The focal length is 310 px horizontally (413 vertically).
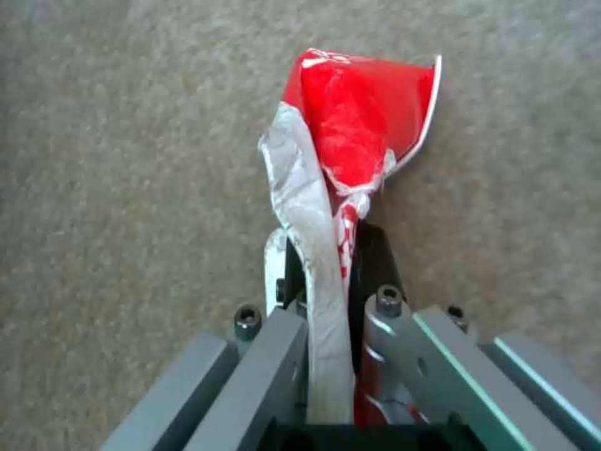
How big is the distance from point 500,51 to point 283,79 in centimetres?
9.8

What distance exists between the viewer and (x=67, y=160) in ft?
0.520

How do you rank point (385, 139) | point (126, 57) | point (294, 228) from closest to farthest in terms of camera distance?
point (294, 228)
point (385, 139)
point (126, 57)

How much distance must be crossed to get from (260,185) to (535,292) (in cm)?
11.6

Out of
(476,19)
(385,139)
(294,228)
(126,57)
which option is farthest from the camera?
(126,57)

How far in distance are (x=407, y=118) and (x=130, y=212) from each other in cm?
13.1

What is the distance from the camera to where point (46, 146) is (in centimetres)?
16.2

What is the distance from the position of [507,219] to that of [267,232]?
0.326 ft

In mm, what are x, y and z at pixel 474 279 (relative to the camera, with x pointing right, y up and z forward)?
(69, -16, 121)

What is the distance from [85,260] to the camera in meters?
0.147

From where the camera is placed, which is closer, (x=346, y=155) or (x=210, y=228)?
(x=346, y=155)

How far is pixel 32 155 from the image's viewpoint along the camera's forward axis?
162 millimetres

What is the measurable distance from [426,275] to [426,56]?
0.247ft

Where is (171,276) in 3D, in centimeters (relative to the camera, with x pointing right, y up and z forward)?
(-6.0, -1.7, 14.0)

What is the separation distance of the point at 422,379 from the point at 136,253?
129mm

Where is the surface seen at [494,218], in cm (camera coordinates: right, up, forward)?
(7.8, 0.3, 12.3)

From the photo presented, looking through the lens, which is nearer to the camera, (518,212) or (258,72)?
(518,212)

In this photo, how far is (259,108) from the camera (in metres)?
0.148

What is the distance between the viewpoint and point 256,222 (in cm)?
13.8

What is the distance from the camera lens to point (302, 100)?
0.376ft

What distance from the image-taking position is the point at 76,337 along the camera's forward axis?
14.1 cm

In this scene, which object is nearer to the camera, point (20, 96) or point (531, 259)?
point (531, 259)

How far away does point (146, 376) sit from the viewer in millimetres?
133
